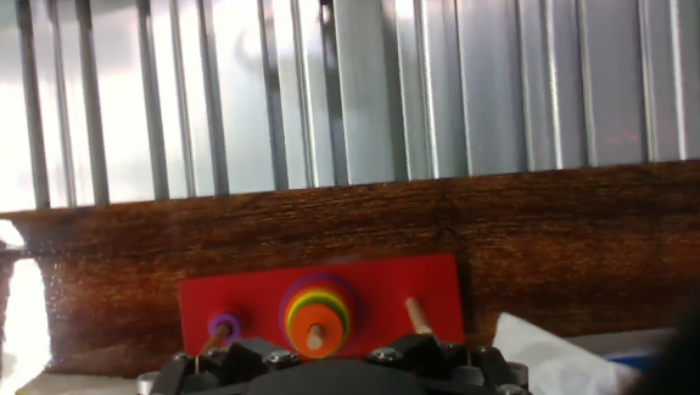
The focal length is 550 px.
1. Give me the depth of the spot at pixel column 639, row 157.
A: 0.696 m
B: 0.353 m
B: 0.353 m
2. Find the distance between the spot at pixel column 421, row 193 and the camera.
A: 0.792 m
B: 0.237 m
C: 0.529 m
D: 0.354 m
D: 0.354 m
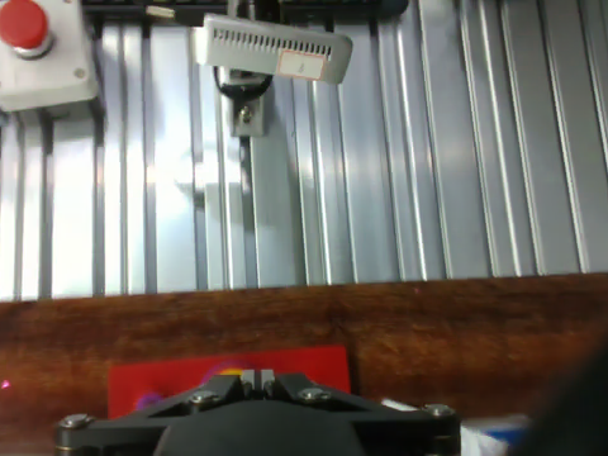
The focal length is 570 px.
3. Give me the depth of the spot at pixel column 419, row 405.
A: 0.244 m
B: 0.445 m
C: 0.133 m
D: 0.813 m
B: 0.445 m
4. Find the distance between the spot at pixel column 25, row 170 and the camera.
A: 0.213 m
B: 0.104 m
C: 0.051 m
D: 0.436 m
D: 0.436 m
